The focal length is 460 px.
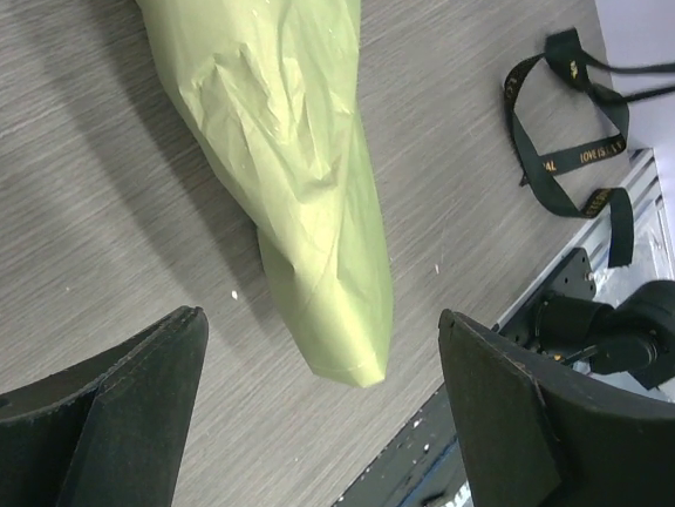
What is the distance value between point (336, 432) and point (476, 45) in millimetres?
352

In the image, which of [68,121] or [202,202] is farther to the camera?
[202,202]

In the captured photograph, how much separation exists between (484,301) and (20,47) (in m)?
0.399

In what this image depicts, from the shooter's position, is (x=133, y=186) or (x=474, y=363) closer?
(x=474, y=363)

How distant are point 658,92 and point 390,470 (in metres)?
0.553

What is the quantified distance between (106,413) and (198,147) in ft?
0.735

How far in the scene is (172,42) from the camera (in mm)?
189

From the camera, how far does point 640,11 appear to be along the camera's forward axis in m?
0.533

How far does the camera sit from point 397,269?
379mm

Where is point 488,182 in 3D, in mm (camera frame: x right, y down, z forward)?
(142, -67, 435)

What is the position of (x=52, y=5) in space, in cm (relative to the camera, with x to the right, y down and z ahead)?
(-14.5, -12.6, 23.1)

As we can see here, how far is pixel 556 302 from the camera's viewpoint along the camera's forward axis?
471 millimetres

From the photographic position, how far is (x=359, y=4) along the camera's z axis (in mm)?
241

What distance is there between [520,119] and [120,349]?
449 millimetres

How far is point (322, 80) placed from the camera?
21.7 cm

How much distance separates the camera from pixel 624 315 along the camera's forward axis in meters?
0.398

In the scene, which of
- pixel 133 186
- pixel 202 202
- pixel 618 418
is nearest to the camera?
pixel 618 418

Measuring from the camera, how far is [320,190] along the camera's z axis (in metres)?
0.216

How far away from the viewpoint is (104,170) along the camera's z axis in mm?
251

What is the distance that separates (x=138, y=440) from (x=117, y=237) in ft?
0.622

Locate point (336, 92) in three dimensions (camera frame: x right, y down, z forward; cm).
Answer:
(0.0, -7.8, 22.5)

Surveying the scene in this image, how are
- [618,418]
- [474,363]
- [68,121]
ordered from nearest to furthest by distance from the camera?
[618,418] → [474,363] → [68,121]

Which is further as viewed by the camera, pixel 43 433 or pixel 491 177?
pixel 491 177
